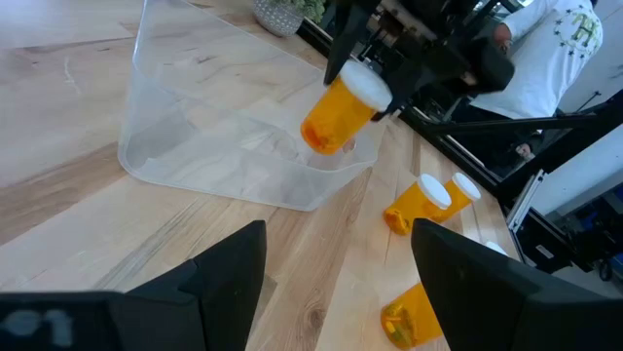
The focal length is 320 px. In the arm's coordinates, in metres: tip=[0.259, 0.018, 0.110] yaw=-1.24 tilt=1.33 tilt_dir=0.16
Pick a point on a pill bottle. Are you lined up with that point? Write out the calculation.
Pill bottle: at (343, 110)
Spot straight below the gripper: below the image
Error right in the image ~ 0.020 m
Error up in the image ~ 0.140 m
Image right, in the arm's axes = (cos(yaw), sin(yaw)) = (cos(-1.24), sin(-1.24)) = (0.325, -0.946)
Image up, in the arm's axes = (-sin(yaw), cos(yaw)) = (0.946, 0.325)
Move = error right * image right + error up * image up = 0.020 * (0.325, -0.946) + 0.140 * (0.946, 0.325) = (0.139, 0.027) m
New position = tip + move = (0.259, 0.018) + (0.139, 0.027) = (0.398, 0.045) m
Length of the move = sqrt(0.139**2 + 0.027**2) = 0.142 m
Lined up (within 0.02 m)? 0.142 >= 0.02, so no
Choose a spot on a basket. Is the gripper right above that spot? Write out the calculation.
Basket: at (208, 146)
Spot straight below the gripper: below the image
Error right in the image ~ -0.051 m
Error up in the image ~ 0.105 m
Image right, in the arm's axes = (cos(yaw), sin(yaw)) = (cos(-1.24), sin(-1.24)) = (0.325, -0.946)
Image up, in the arm's axes = (-sin(yaw), cos(yaw)) = (0.946, 0.325)
Move = error right * image right + error up * image up = -0.051 * (0.325, -0.946) + 0.105 * (0.946, 0.325) = (0.083, 0.082) m
New position = tip + move = (0.259, 0.018) + (0.083, 0.082) = (0.342, 0.100) m
Length of the move = sqrt(0.083**2 + 0.082**2) = 0.117 m
Lined up (within 0.02 m)? 0.117 >= 0.02, so no
